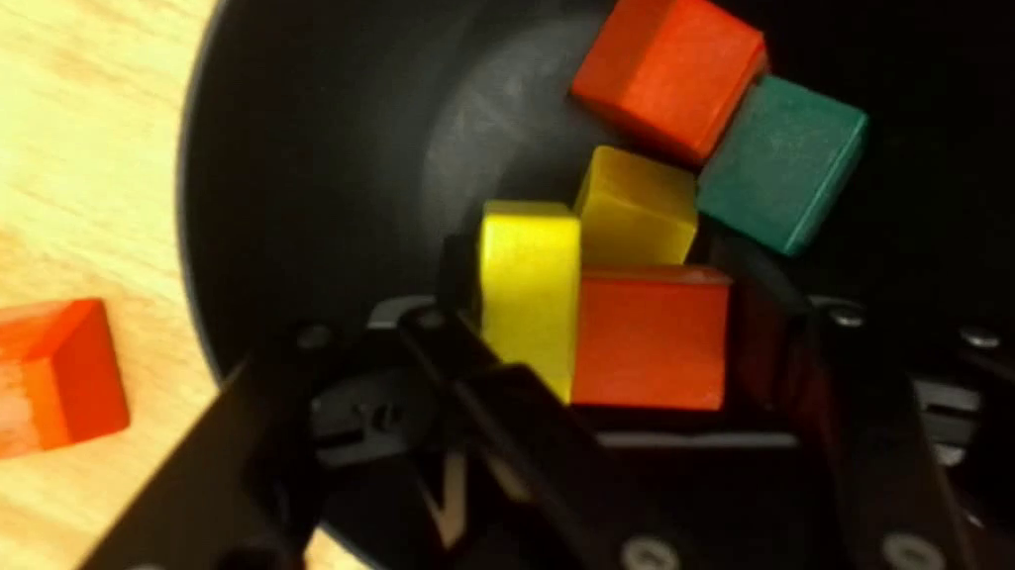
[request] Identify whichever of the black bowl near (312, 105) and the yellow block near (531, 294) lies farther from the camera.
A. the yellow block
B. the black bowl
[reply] B
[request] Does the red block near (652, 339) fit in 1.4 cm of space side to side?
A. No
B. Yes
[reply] A
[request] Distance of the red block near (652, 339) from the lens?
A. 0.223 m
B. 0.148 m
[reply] B
